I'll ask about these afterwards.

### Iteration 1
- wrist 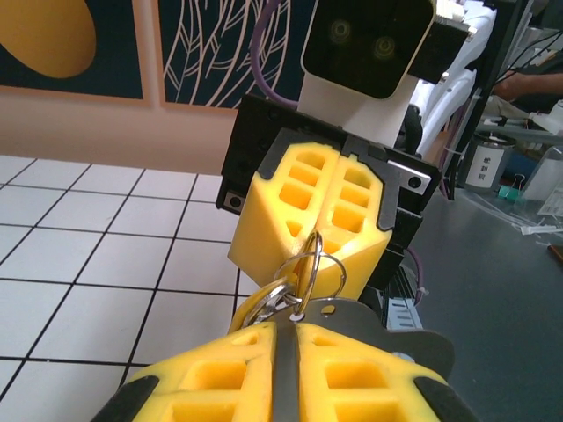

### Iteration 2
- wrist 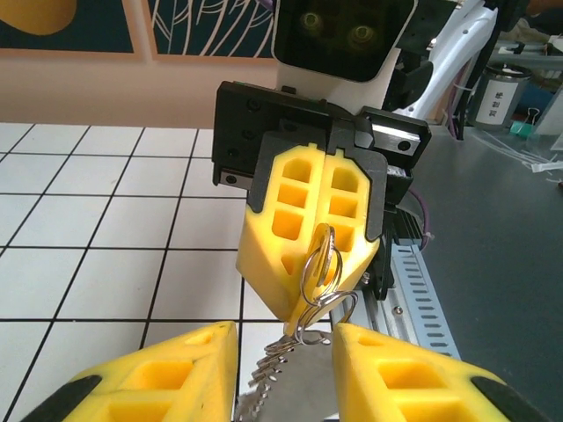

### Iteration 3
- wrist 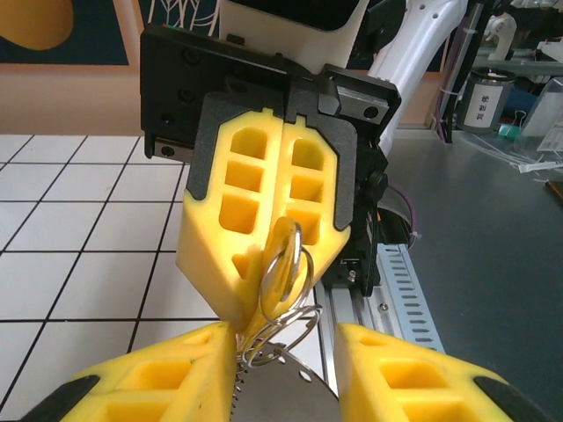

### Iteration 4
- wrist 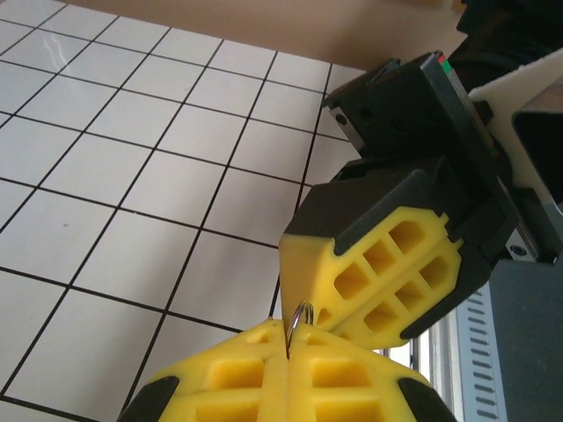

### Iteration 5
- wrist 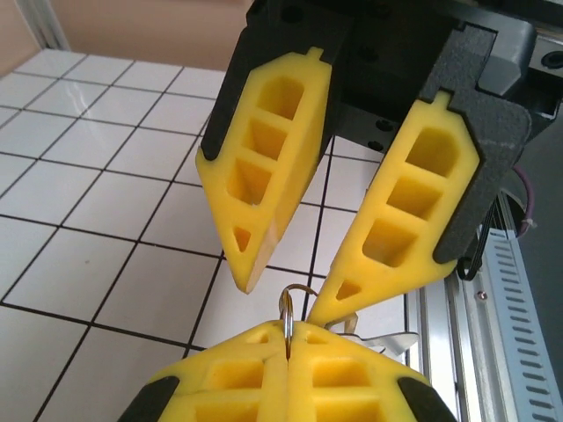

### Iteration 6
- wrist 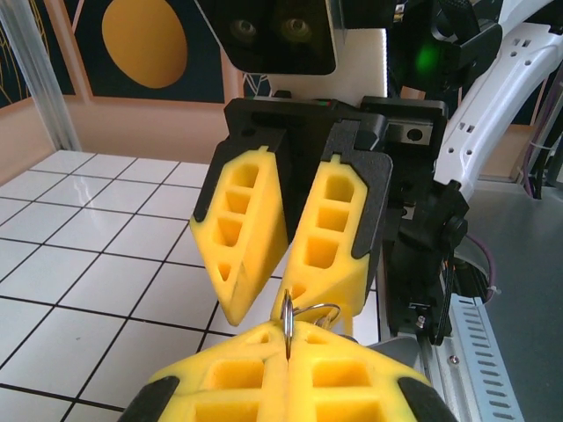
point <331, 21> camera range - 10.5 centimetres.
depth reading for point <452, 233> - 37.5 centimetres.
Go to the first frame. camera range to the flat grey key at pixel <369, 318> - 11.4 centimetres.
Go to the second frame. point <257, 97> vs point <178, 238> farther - Point <178, 238>.
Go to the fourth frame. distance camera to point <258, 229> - 40.1 centimetres.
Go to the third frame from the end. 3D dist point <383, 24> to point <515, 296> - 48.7 centimetres.
